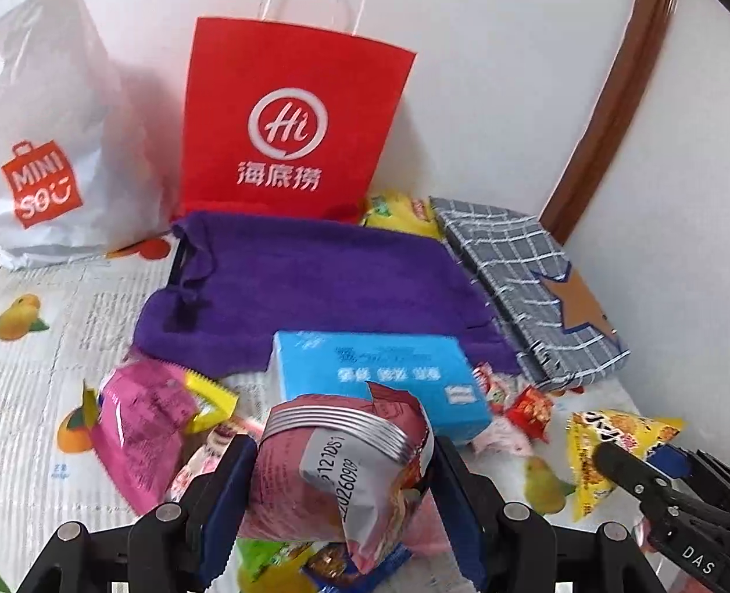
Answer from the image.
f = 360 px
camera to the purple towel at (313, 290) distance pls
38.1 centimetres
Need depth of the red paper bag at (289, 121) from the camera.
35.2 centimetres
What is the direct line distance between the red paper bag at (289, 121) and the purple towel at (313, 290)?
19.1 centimetres
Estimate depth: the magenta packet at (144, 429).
16.6 centimetres
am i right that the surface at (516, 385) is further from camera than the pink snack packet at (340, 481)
yes
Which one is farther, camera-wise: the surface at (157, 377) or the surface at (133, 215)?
the surface at (133, 215)
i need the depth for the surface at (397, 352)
26.2 centimetres
